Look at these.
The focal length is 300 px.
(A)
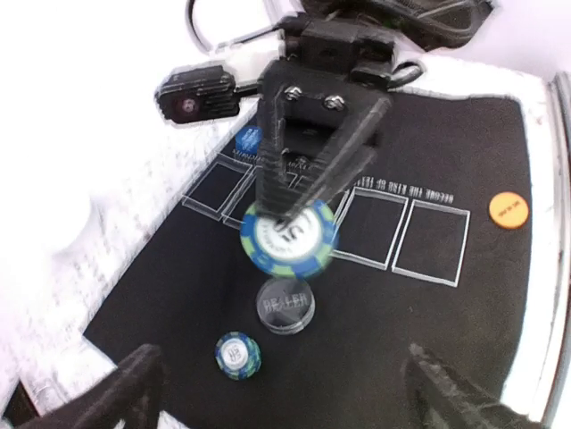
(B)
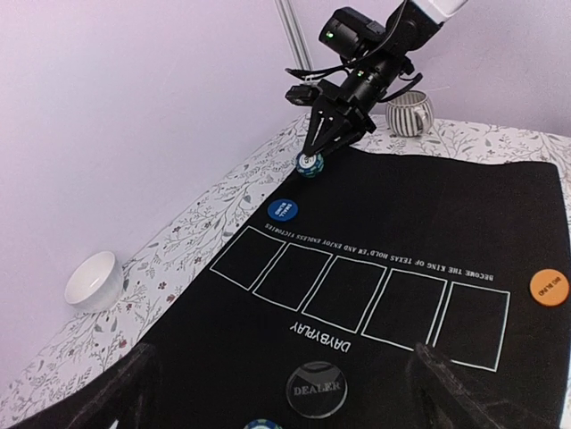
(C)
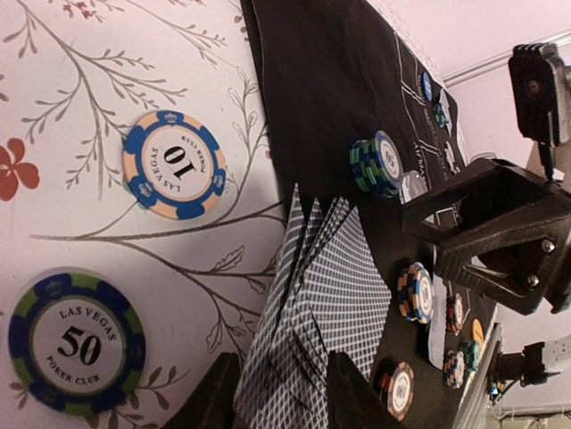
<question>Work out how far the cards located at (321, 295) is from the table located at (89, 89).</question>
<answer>4.8 inches</answer>
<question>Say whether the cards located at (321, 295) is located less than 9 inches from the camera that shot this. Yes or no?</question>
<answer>yes</answer>
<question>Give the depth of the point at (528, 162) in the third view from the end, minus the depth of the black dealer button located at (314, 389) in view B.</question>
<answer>2.5 inches</answer>
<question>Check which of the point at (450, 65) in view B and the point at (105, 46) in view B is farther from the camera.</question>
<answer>the point at (450, 65) in view B</answer>
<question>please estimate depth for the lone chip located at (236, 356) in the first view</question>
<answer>10.6 inches</answer>
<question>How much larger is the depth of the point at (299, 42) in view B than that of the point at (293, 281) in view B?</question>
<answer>14.3 inches</answer>
